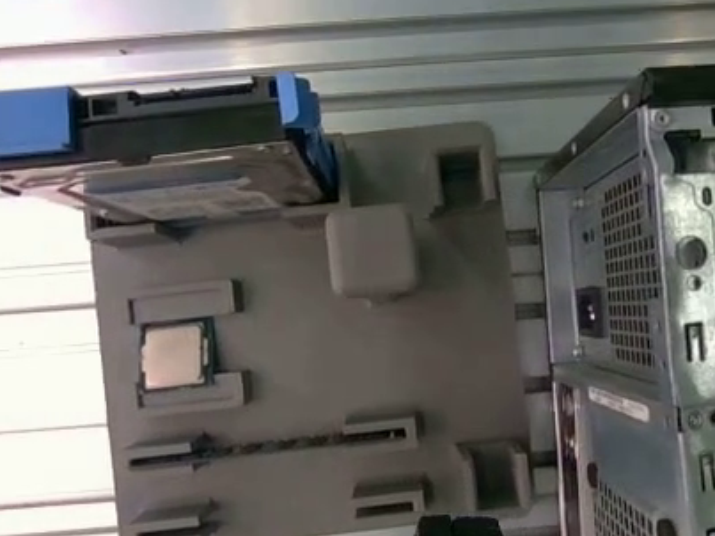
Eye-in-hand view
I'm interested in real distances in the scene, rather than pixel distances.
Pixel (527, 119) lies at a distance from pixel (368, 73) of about 9.0 centimeters.
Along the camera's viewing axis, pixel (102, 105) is 23.0 centimeters out.
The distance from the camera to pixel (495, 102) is 37.9 centimeters.
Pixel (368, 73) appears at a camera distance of 38.3 centimeters.
